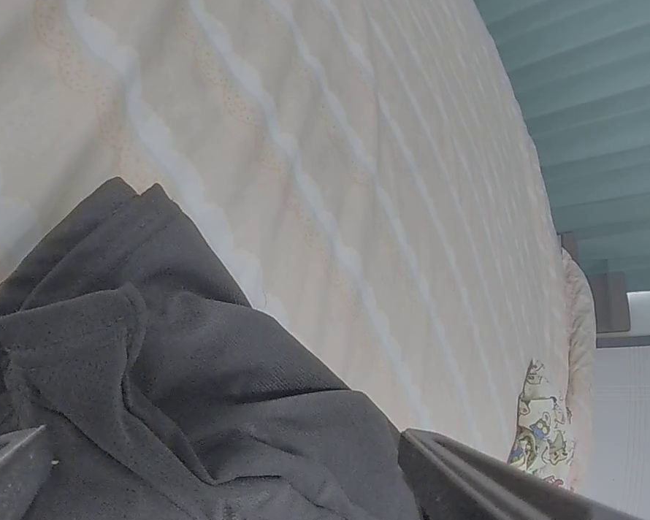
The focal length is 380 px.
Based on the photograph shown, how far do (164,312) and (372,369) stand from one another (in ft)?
0.591

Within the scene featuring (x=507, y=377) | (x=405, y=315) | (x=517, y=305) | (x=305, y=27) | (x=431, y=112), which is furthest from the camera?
(x=517, y=305)

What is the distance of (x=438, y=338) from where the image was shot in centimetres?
37.0

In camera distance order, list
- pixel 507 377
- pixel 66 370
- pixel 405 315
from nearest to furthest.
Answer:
pixel 66 370 < pixel 405 315 < pixel 507 377

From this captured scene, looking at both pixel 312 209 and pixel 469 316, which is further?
pixel 469 316

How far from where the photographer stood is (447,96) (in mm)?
503

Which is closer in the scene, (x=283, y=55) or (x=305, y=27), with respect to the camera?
(x=283, y=55)

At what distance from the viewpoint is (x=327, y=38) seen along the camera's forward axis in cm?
28.3

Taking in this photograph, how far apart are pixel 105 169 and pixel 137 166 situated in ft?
0.050

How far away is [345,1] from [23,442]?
1.302 feet

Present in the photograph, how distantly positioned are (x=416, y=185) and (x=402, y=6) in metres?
0.264

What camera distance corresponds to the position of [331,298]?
242 mm

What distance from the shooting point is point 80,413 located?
9.3cm

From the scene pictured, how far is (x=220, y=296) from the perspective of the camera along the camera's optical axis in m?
0.149

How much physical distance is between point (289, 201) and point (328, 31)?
168 millimetres

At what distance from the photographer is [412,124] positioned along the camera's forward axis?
38.2 centimetres

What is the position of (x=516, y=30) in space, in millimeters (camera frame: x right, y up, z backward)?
(752, 823, -1254)

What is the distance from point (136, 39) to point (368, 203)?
0.640 ft

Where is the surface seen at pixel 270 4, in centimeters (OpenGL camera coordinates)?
(-2.9, 17.8, -23.3)

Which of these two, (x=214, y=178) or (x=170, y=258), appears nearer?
(x=170, y=258)

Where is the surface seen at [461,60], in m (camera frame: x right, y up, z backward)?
(0.252, 0.341, -0.623)

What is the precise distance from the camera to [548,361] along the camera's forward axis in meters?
0.906

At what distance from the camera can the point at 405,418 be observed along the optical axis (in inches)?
12.16
